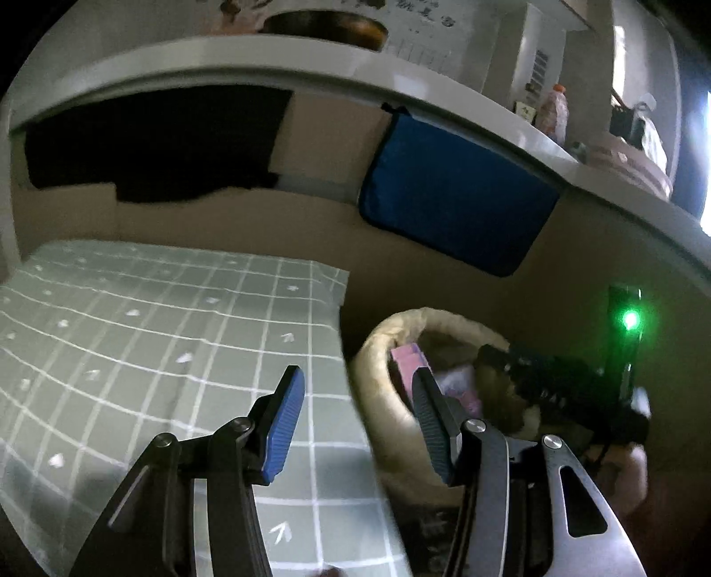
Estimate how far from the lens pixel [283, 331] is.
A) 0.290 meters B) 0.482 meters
A

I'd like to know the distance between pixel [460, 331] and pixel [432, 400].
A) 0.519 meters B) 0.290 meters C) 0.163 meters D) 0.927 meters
B

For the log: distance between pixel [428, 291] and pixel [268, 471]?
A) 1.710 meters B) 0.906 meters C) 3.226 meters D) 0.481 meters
D

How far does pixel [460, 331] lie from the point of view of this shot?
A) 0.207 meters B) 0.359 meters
B

